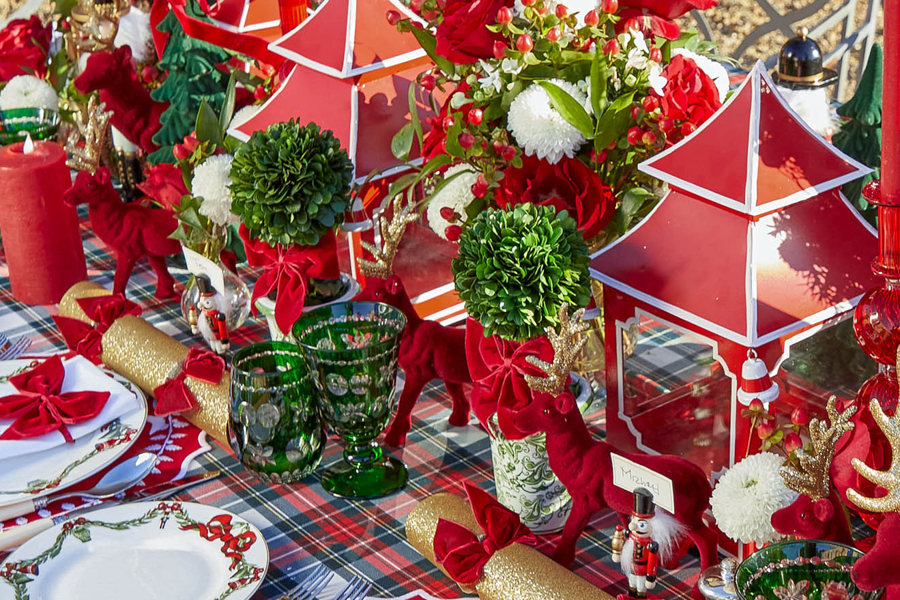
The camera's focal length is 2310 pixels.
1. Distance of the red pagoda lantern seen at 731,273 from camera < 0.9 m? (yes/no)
no
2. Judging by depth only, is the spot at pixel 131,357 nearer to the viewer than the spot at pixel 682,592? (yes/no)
no
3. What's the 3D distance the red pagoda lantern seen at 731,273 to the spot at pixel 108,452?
around 0.59 m
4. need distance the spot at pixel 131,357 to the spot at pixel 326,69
around 0.33 m
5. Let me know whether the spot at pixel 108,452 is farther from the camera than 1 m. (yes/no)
yes
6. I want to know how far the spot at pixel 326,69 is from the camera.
around 2.18 m
